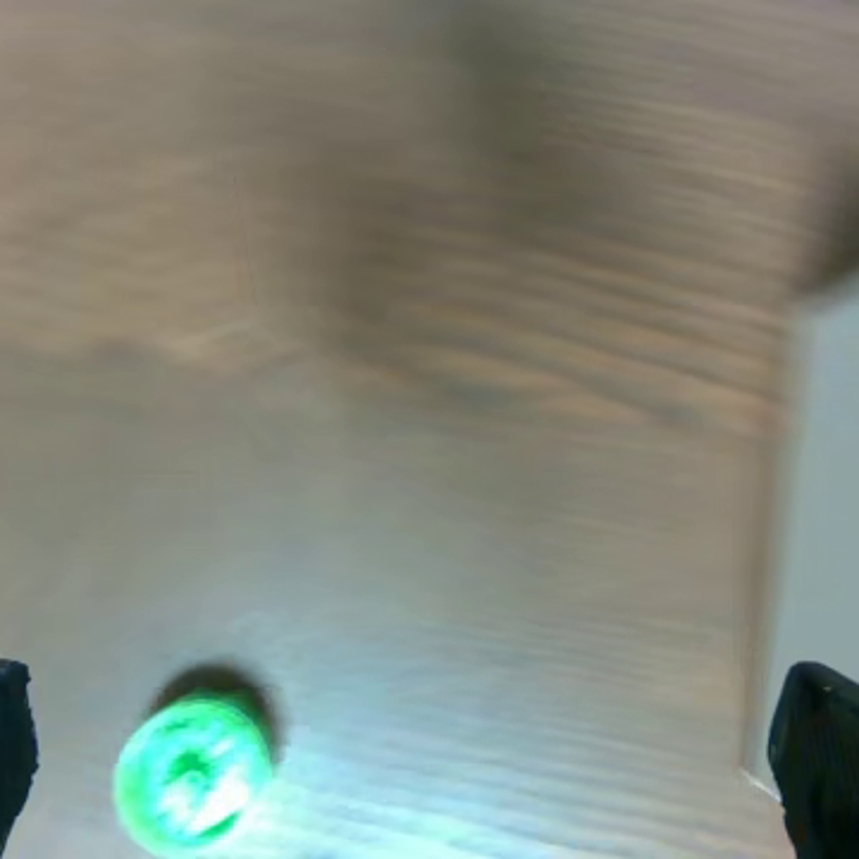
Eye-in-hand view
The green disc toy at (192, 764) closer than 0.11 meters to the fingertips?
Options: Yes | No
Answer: No
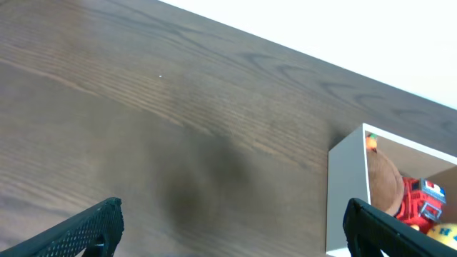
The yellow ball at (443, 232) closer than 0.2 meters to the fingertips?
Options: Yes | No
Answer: No
